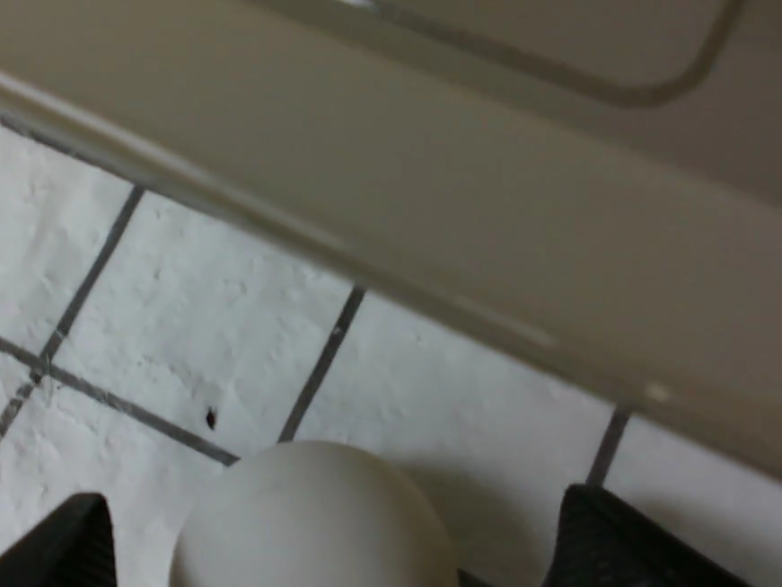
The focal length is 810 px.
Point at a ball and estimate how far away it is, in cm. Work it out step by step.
Location: (312, 560)
Edge pixels: (177, 544), (451, 544)
Size in the image = 451 - 177 = 274 px
Physical size ≈ 3.7 cm
Depth = focal length × physical size / size in the image = 810 × 3.7 / 274 = 10.9 cm
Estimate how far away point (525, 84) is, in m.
0.145
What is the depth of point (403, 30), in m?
0.152
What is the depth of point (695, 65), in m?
0.140
